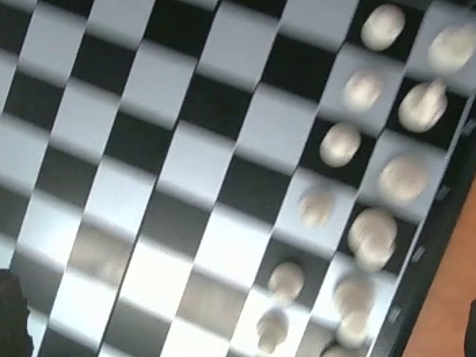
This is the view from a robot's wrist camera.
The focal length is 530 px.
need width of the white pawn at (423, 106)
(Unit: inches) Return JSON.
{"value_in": 1.0}
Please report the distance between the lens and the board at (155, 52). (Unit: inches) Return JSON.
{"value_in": 10.7}
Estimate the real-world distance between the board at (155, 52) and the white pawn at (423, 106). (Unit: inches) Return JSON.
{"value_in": 5.2}
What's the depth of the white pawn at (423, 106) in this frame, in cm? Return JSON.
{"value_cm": 24.0}
